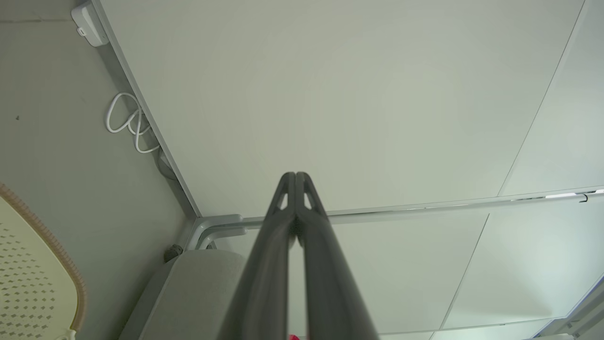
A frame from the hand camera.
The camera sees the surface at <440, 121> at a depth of 28.1 in.
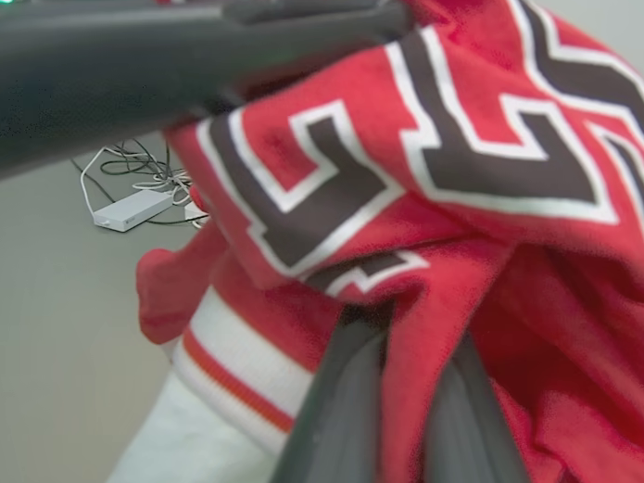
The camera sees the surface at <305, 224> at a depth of 3.1 in.
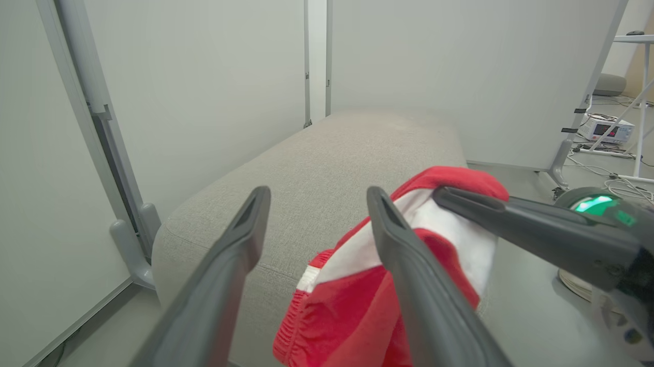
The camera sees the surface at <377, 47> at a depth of 45.1 in.
